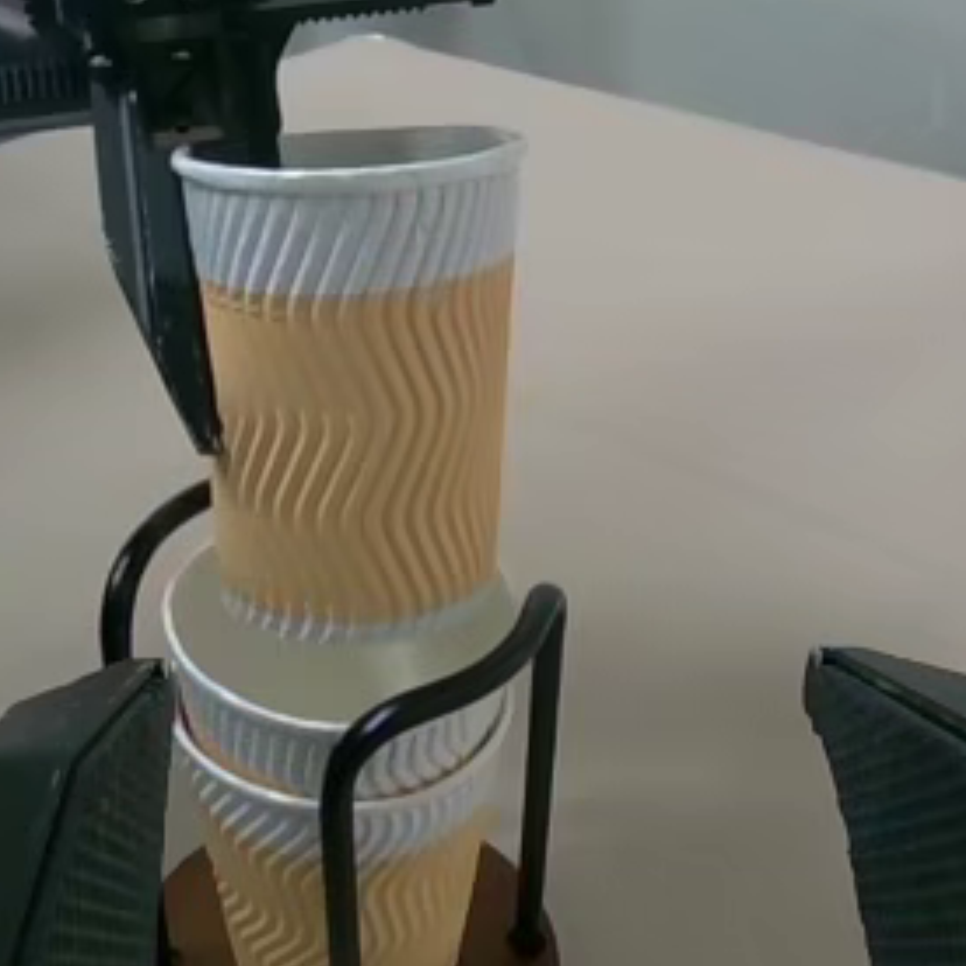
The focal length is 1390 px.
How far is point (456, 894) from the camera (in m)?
0.29
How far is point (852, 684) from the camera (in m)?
0.10
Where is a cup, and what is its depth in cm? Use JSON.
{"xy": [355, 264], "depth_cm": 21.7}
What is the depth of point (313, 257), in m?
0.22
